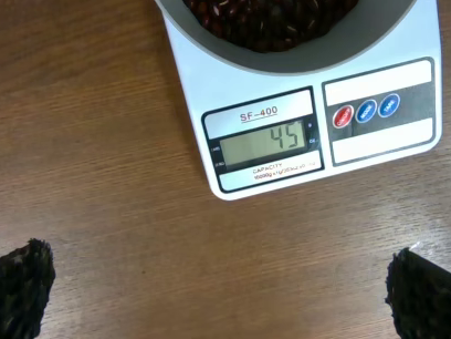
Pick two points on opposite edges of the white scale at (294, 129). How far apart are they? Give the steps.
Real size ≈ 15.3 cm
Edge pixels: (189, 111), (440, 68)
Size in pixels = √((440 − 189)² + (111 − 68)²) = 255 px
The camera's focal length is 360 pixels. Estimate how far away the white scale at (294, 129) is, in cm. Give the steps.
Distance from the camera = focal length × real size / size in pixels = 360 × 15.3 / 255 = 21.6 cm
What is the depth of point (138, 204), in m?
0.247
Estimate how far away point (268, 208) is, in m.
0.252
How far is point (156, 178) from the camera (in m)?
0.244
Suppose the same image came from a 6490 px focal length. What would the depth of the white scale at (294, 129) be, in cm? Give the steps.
Distance from the camera = focal length × real size / size in pixels = 6490 × 15.3 / 255 = 389.4 cm
